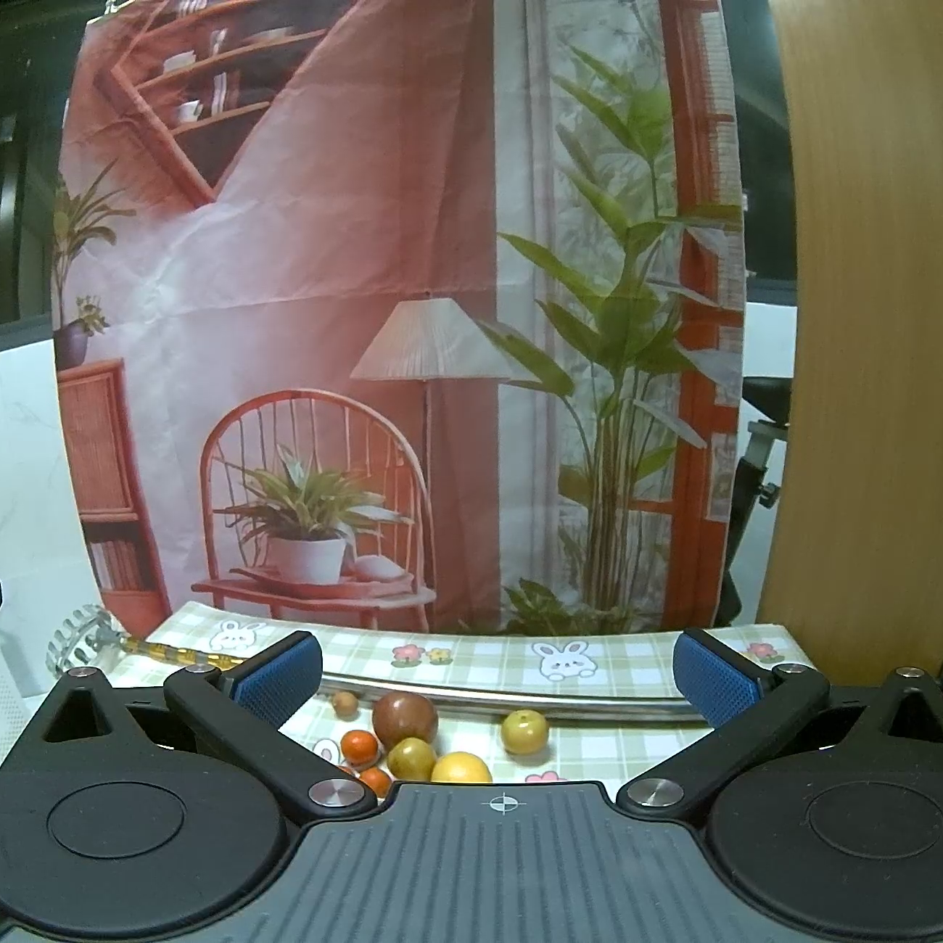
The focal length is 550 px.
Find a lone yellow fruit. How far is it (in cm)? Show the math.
Location: (524, 731)
Endpoints: (500, 734), (549, 734)
Apparent size = 549 - 500 = 49 px
Physical size ~ 4.7 cm
Depth = focal length * physical size / apparent size = 550 * 4.7 / 49 = 52.8 cm
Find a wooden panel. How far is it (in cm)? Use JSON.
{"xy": [893, 363], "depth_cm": 48.8}
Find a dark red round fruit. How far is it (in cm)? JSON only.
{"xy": [405, 717], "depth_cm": 48.7}
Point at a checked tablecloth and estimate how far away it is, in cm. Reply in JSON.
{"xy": [465, 657], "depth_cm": 66.7}
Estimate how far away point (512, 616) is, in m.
0.917
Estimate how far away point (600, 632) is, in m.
0.904
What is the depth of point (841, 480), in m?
0.580
